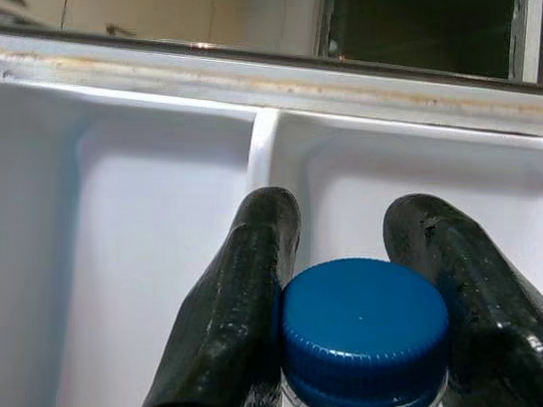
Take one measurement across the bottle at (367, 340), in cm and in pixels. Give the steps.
Physical size ~ 2.5 cm
Opposite edges: (282, 340), (447, 340)
Size in the image = 447 - 282 = 165 px
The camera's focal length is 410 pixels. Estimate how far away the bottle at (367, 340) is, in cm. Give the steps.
Depth = focal length * physical size / size in the image = 410 * 2.5 / 165 = 6.2 cm
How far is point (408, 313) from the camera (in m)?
0.063
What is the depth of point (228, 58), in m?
0.227
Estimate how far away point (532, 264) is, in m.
0.211
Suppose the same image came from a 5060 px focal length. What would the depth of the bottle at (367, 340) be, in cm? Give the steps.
Depth = focal length * physical size / size in the image = 5060 * 2.5 / 165 = 76.7 cm
